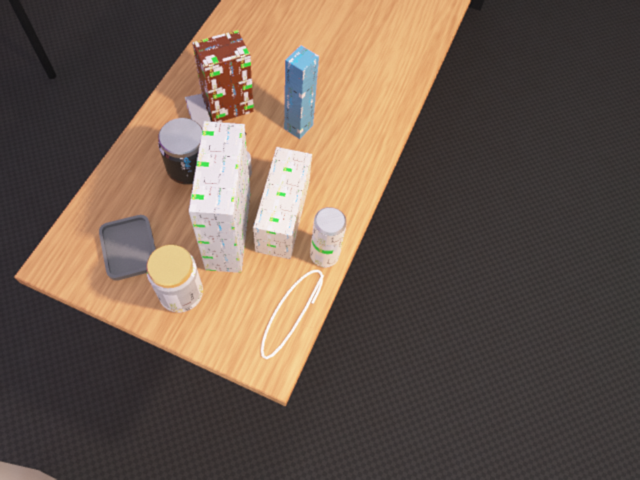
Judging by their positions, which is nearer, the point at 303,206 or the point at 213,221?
the point at 213,221

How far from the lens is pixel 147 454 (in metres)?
1.449

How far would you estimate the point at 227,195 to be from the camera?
0.843m

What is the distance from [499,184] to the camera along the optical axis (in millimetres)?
1875

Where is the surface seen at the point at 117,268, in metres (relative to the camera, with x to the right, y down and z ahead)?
(-0.353, 0.050, 1.008)

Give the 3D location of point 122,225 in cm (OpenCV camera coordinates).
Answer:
(-35.7, -2.6, 104.5)

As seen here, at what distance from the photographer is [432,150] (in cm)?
191.8

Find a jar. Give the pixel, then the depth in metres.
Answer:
(180,148), 1.009 metres

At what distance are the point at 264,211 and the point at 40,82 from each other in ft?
4.500

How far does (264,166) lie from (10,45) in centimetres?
140.6

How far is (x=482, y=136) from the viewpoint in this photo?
1957mm

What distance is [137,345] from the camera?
1568mm

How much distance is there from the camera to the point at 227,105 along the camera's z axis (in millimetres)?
1129

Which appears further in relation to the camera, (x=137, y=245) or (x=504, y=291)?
(x=504, y=291)

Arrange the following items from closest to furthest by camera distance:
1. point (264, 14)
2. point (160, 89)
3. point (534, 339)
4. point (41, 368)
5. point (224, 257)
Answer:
1. point (224, 257)
2. point (160, 89)
3. point (264, 14)
4. point (41, 368)
5. point (534, 339)

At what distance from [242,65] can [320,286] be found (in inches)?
16.72

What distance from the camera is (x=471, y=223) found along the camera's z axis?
1804 mm

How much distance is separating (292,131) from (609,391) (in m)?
1.152
